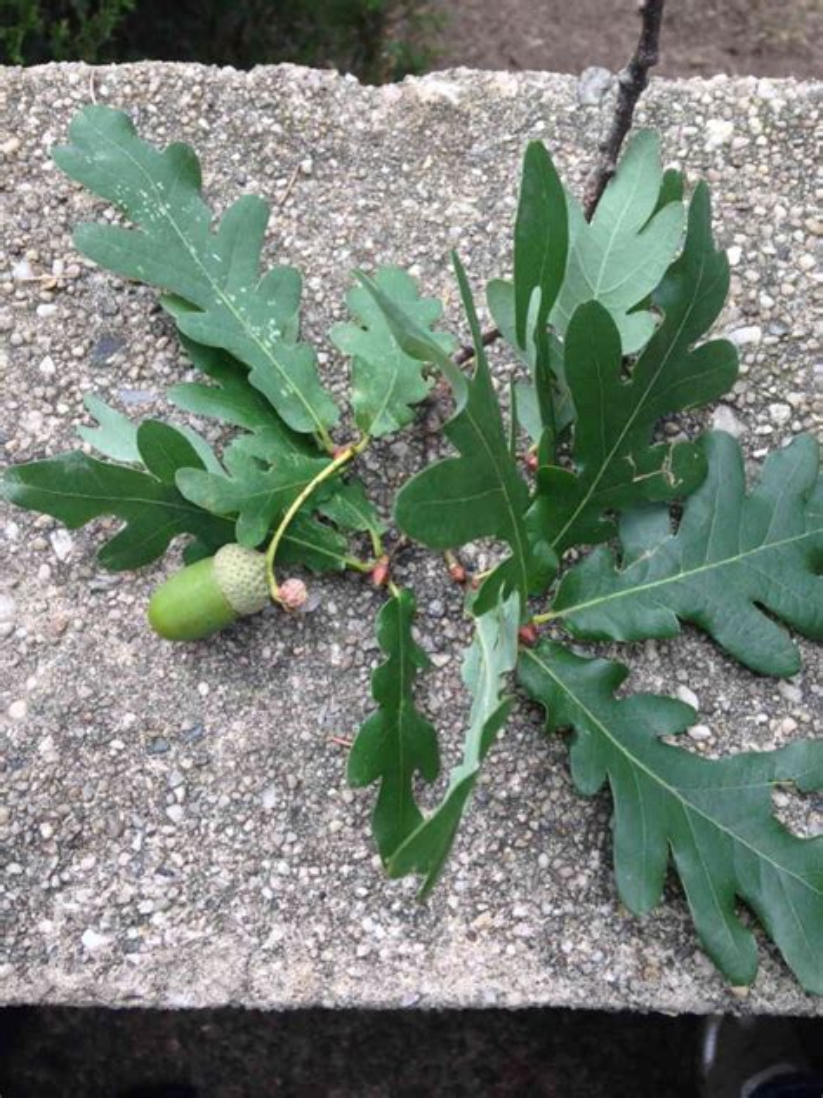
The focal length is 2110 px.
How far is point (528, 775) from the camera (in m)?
0.474
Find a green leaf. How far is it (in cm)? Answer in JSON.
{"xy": [638, 398], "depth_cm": 45.2}
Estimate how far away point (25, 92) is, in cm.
51.8
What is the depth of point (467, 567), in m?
0.487
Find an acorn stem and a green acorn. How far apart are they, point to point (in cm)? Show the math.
Acorn stem: pixel (301, 502), depth: about 46.2 cm
Green acorn: pixel (210, 595), depth: about 46.0 cm
Difference across the image: about 2.8 cm
Depth difference = 46.2 - 46.0 = 0.2 cm
Distance = sqrt(difference across the image^2 + depth difference^2) = sqrt(2.8^2 + 0.2^2) = 2.8 cm
